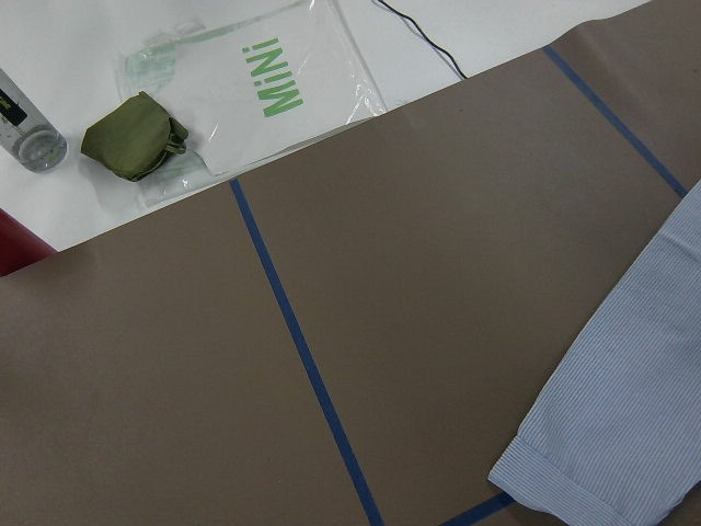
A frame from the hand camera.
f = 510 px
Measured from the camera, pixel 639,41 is 23.4 inches away.
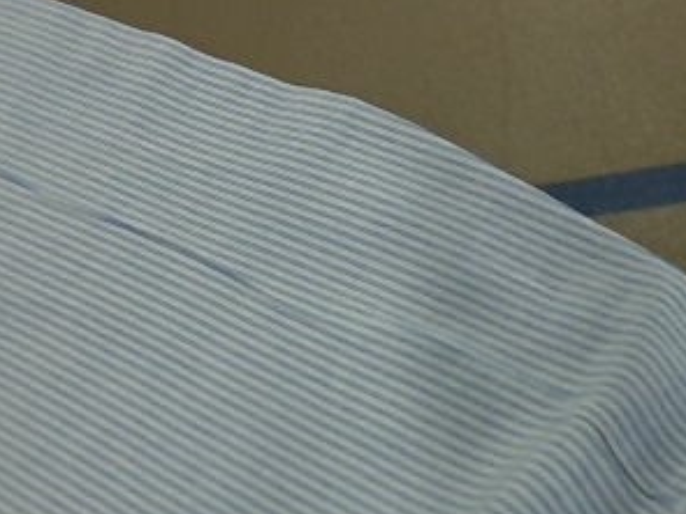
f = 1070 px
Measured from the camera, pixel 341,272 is 9.6 inches away.
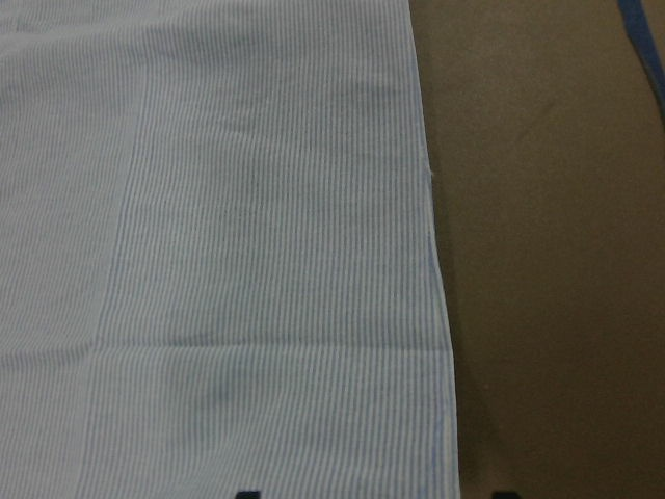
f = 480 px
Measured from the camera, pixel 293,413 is 7.6 inches away.
